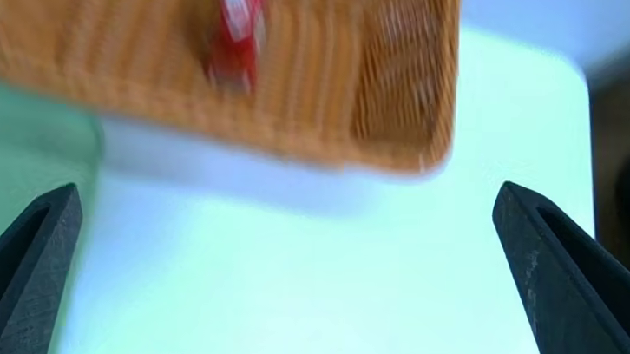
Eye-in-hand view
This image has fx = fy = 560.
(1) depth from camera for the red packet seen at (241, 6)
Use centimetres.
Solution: 36.3 centimetres
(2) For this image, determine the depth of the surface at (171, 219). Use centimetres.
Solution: 38.0 centimetres
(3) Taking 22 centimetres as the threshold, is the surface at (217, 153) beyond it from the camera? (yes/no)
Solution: Yes
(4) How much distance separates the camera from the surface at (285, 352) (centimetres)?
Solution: 37.6 centimetres
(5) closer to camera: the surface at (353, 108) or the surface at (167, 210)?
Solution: The surface at (167, 210)
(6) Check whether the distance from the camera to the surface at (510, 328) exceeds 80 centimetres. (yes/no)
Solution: No
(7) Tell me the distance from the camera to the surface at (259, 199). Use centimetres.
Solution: 41.0 centimetres
